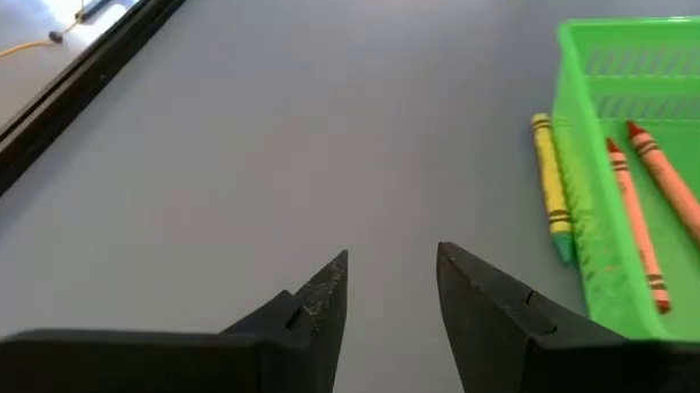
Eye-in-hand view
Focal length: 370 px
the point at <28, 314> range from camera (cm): 18
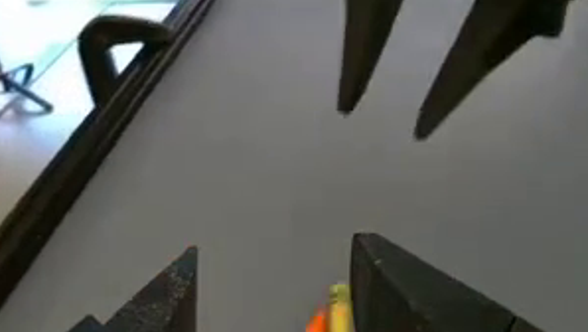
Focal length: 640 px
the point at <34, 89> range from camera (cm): 225
